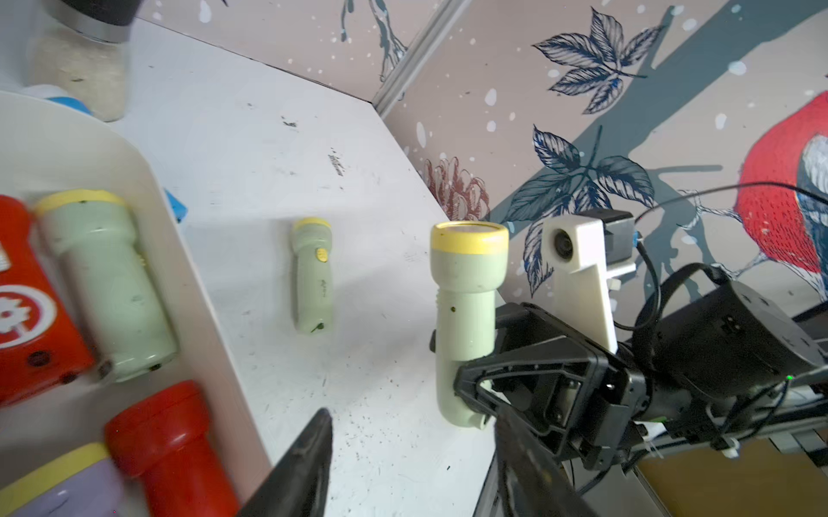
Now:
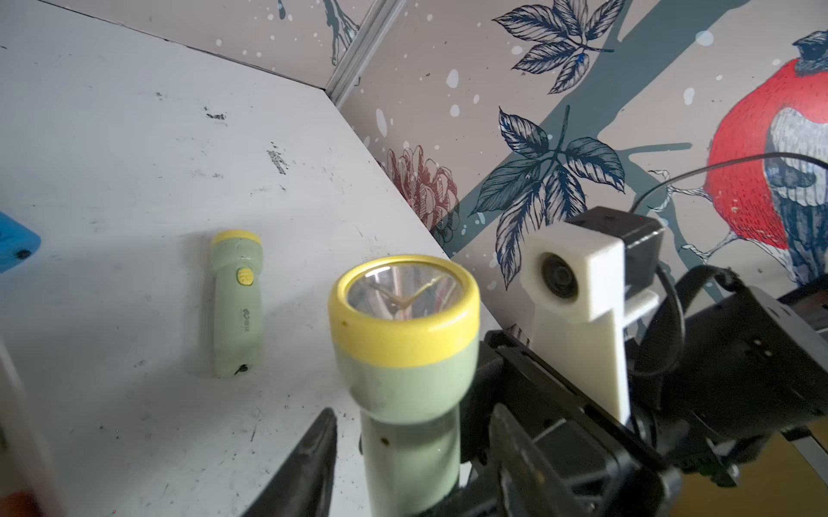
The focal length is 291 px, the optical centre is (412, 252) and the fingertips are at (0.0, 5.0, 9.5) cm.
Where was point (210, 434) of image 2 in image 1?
[295, 374]
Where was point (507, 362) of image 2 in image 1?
[531, 313]
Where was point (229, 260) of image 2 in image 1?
[309, 240]
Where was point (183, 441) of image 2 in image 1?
[277, 376]
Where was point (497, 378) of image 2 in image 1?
[525, 325]
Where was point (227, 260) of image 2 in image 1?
[308, 241]
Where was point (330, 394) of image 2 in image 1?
[380, 363]
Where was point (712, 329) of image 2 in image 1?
[700, 311]
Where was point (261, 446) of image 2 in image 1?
[330, 391]
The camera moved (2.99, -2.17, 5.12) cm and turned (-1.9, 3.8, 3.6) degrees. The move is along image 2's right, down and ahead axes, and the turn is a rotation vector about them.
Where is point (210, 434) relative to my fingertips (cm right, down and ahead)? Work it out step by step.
In image 1: (295, 374)
Lens distortion: small
Corrected for the turn = (295, 374) rotated by (1.9, -3.8, -3.6) degrees = (282, 374)
Disparity in x = 282 - 210 = 72 px
Pixels from centre = 282 - 412 = -130 px
Depth = (focal length · move right - pixels from centre · move ahead) / disparity = (291 · 2.99 - (-130) · 5.12) / 72 = (870.09 - (-665.6)) / 72 = 1535.69 / 72 = 21.3 cm
Right of the camera ≈ -14.8 cm
Down from the camera ≈ 12.5 cm
Offset = (right, down, depth) - fingertips = (-14.8, 12.5, 21.3) - (0.0, 5.0, 9.5) = (-14.8, 7.5, 11.8) cm
Is that point where the fingertips would close? no
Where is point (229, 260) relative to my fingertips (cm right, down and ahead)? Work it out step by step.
In image 1: (309, 240)
Lens distortion: small
Corrected for the turn = (309, 240) rotated by (1.9, -3.8, -3.6) degrees = (286, 237)
Disparity in x = 286 - 229 = 57 px
Pixels from centre = 286 - 412 = -126 px
Depth = (focal length · move right - pixels from centre · move ahead) / disparity = (291 · 2.99 - (-126) · 5.12) / 57 = (870.09 - (-645.12)) / 57 = 1515.21 / 57 = 26.6 cm
Right of the camera = (x - centre x) · depth / focal length = (229 - 412) · 26.6 / 291 = -16.7 cm
Down from the camera = (y - centre y) · depth / focal length = (260 - 252) · 26.6 / 291 = 0.7 cm
Offset = (right, down, depth) - fingertips = (-16.7, 0.7, 26.6) - (0.0, 5.0, 9.5) = (-16.7, -4.3, 17.1) cm
Is that point where the fingertips would close? no
